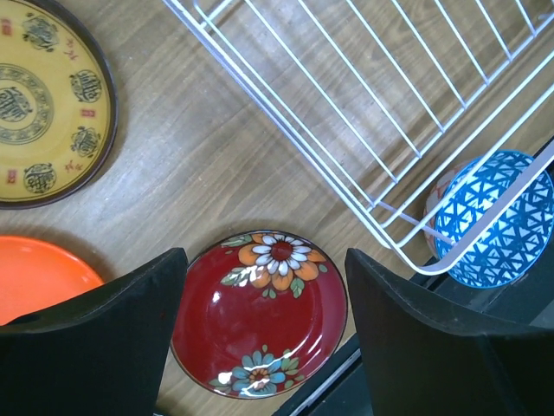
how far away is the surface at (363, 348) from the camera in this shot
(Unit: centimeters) Around 11.9 centimeters.
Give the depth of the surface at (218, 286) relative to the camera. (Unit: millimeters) 293 millimeters from the camera.
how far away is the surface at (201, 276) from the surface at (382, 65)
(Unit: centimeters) Best guess: 23.9 centimeters.
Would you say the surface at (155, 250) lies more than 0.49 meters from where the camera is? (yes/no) no
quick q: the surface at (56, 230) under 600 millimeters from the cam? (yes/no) yes
